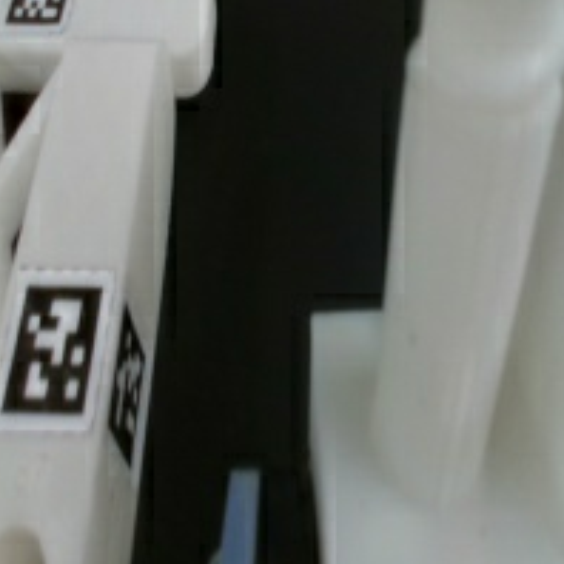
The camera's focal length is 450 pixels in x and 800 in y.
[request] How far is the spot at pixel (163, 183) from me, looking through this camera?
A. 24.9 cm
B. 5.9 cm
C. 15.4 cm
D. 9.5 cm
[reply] C. 15.4 cm
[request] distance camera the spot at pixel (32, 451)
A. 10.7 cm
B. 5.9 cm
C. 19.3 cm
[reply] A. 10.7 cm
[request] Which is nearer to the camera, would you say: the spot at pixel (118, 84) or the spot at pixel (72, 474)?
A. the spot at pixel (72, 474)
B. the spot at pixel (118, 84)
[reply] A. the spot at pixel (72, 474)
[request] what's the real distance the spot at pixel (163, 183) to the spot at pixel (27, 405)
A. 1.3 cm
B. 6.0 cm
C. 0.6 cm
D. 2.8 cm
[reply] B. 6.0 cm
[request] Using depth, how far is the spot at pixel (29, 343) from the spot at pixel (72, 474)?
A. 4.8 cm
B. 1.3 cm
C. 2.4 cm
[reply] C. 2.4 cm
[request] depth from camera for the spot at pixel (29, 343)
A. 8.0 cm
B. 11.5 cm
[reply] B. 11.5 cm
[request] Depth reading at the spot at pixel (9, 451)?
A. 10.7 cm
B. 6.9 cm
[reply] A. 10.7 cm
